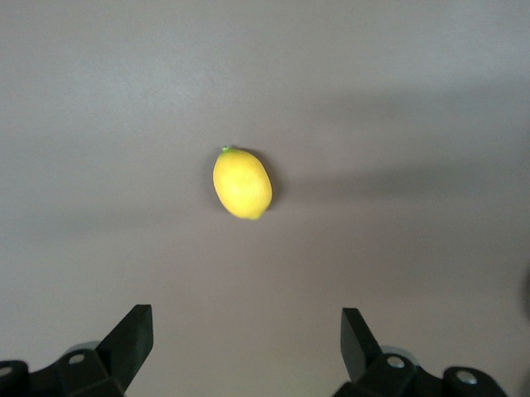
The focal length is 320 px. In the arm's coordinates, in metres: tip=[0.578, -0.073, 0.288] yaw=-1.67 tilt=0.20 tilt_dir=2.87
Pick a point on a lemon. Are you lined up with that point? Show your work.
Lemon: at (243, 184)
Where the gripper would land: (264, 206)
Offset right in the picture ≈ -0.022 m
Offset up in the picture ≈ 0.028 m
Picture right, in the arm's axes = (cos(yaw), sin(yaw)) = (cos(-1.67), sin(-1.67)) = (-0.099, -0.995)
Picture up, in the arm's axes = (-sin(yaw), cos(yaw)) = (0.995, -0.099)
Move = offset right · picture right + offset up · picture up = -0.022 · (-0.099, -0.995) + 0.028 · (0.995, -0.099) = (0.030, 0.019) m
Target = tip + move = (0.578, -0.073) + (0.030, 0.019) = (0.608, -0.054) m
Distance to move = √(0.030² + 0.019²) = 0.036 m
Lined up (within 0.02 m)? 0.036 ≥ 0.02, so no
